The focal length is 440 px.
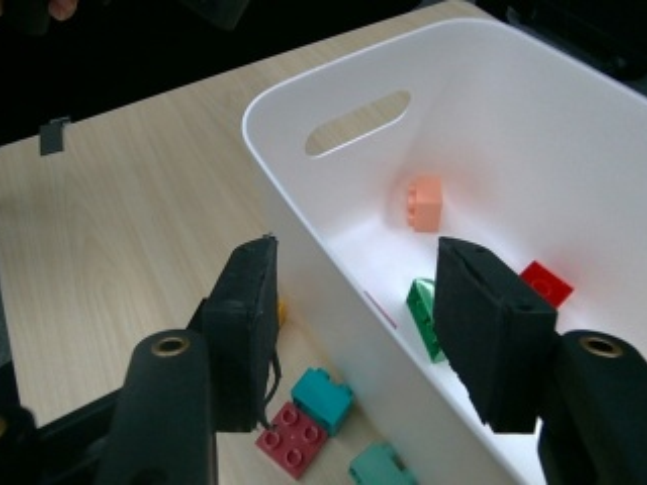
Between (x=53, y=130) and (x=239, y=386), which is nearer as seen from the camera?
(x=239, y=386)

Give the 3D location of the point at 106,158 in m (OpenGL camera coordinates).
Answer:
(-0.204, 0.079, -0.409)

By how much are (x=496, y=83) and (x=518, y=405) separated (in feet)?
0.848

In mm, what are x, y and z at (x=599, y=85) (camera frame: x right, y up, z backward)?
(147, 84, -234)

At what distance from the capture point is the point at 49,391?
0.930 feet

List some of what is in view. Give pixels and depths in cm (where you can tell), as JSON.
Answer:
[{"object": "red brick", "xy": [544, 281]}, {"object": "salmon brick", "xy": [423, 203], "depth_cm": 32.6}, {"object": "green brick", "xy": [421, 312], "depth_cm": 29.6}]

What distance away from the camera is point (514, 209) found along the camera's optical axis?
320mm

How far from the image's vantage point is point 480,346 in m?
0.077

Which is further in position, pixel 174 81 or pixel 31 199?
pixel 174 81

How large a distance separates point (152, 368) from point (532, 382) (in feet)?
0.195

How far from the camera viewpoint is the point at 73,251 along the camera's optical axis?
34.7 centimetres

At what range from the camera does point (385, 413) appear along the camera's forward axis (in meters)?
0.217

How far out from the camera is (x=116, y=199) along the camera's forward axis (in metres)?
0.379

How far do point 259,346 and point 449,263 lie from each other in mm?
42

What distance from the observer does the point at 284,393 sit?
28.3 centimetres

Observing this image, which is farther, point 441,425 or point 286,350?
point 286,350

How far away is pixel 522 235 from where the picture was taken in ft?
1.067

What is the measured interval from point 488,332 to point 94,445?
63 mm
